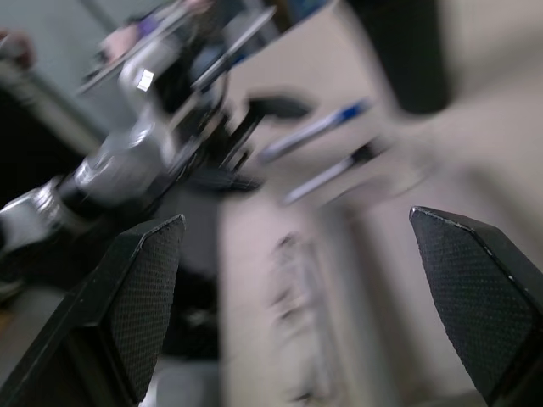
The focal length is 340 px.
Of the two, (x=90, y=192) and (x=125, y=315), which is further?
(x=90, y=192)

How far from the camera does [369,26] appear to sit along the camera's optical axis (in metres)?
0.26

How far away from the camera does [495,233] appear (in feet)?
0.24

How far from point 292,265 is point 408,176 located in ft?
0.40

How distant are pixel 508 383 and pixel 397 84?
277 mm

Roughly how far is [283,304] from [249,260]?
0.06m

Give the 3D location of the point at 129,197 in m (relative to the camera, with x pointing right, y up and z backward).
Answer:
(-0.141, 0.004, -0.340)

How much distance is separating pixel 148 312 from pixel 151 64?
24.2 centimetres

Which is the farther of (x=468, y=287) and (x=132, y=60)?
(x=132, y=60)

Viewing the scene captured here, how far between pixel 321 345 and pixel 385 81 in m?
0.23

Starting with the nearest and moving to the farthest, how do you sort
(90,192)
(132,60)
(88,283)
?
(88,283) → (132,60) → (90,192)

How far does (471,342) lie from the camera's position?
7.4 cm

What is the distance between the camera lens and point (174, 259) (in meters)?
0.09

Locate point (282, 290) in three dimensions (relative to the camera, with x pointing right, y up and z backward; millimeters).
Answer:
(12, -73, -276)

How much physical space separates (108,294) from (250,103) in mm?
276

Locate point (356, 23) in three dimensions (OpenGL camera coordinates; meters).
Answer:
(0.069, 0.139, -0.260)

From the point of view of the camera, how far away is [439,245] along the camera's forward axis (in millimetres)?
88

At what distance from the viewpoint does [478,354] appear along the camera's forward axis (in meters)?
0.07

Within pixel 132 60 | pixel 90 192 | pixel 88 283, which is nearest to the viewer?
pixel 88 283

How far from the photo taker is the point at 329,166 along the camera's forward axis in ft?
1.11

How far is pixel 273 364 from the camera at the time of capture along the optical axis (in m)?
0.24

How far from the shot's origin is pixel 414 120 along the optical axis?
31.9 centimetres

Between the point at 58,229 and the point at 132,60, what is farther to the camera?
the point at 58,229
